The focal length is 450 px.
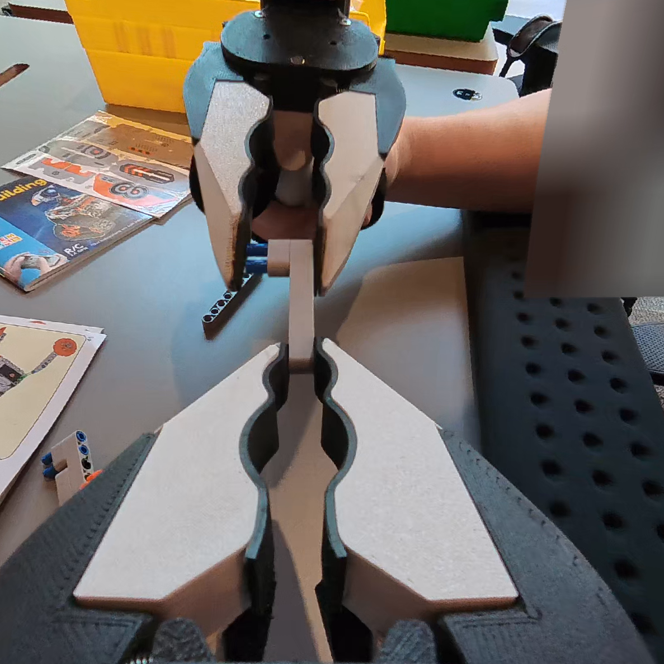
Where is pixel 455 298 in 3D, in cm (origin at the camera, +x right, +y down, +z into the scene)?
(8.6, -2.0, 33.7)

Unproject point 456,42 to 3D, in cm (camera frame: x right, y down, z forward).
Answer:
(18.2, -42.8, 76.1)

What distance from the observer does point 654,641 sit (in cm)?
16.9

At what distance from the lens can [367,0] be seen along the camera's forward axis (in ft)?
1.915

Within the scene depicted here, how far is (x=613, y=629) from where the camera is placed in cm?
5.8

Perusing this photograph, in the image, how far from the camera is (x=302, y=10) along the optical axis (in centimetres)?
24.0

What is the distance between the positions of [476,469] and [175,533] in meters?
0.056

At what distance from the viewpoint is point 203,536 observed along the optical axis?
0.068 metres

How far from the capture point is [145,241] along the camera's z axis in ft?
1.140

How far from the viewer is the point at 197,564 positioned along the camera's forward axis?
2.49 inches

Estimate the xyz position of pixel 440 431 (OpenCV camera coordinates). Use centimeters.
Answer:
(2.2, 2.2, 9.5)

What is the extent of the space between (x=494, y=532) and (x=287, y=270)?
0.371 feet

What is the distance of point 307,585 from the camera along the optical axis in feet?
0.614

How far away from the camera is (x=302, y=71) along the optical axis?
21.5cm
